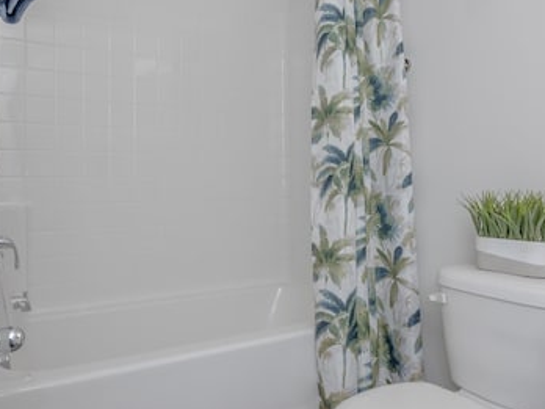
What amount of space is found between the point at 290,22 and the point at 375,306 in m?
1.67

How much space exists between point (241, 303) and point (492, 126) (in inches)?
60.3

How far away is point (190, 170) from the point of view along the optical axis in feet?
8.40

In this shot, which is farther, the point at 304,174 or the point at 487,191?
the point at 304,174

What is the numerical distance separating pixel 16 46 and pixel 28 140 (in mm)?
389

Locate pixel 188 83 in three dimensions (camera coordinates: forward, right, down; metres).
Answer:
(2.56, -0.41, -0.60)

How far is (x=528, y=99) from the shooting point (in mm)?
1552

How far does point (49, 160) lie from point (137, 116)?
0.43 metres

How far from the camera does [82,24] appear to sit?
2306 millimetres

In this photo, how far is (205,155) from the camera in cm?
260

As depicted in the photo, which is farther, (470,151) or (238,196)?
(238,196)

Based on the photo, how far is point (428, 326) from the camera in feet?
6.41

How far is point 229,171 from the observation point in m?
2.66

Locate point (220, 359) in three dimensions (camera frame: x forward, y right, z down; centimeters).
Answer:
(169, -16, 50)

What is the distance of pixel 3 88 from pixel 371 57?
4.91 ft

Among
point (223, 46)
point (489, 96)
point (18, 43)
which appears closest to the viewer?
point (489, 96)

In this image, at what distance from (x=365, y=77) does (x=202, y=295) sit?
1332mm

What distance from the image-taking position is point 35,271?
223 centimetres

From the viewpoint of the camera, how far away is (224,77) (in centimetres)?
264

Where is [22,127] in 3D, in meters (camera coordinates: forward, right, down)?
(2.21, -1.03, -0.32)

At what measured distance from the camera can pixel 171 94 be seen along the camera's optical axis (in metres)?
2.51

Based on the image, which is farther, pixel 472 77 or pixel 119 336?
pixel 119 336

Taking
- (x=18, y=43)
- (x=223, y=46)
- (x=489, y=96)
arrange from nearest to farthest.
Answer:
1. (x=489, y=96)
2. (x=18, y=43)
3. (x=223, y=46)
